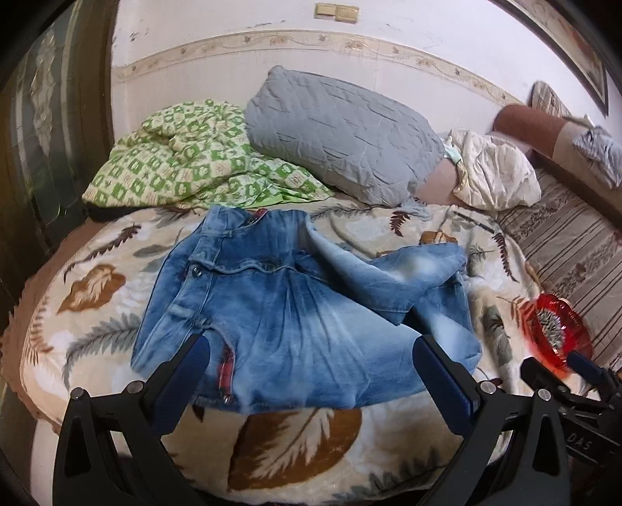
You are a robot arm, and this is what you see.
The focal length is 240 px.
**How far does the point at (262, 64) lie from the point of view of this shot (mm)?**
679 mm

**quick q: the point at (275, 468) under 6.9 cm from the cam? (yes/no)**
No

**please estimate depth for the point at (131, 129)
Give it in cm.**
78.5 cm

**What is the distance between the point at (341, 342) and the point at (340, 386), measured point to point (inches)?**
2.2 in

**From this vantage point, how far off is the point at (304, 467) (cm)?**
17.2 cm

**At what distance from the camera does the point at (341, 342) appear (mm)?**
258 mm

